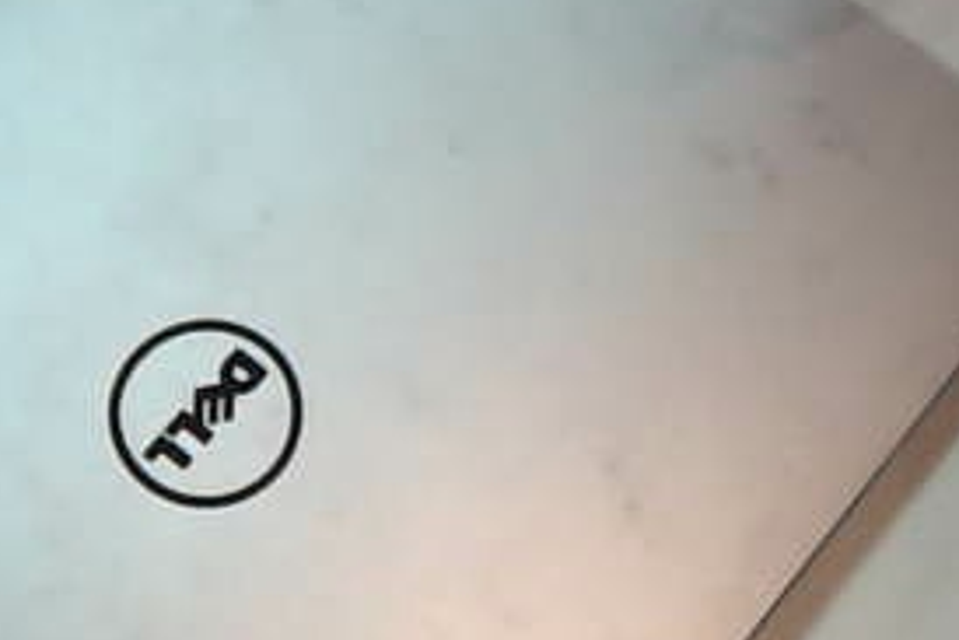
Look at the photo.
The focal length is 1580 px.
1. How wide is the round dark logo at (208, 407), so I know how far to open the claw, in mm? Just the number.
40
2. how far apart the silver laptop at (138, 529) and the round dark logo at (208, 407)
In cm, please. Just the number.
2.9
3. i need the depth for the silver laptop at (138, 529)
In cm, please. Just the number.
32.2
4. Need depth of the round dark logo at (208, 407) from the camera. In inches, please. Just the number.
12.9
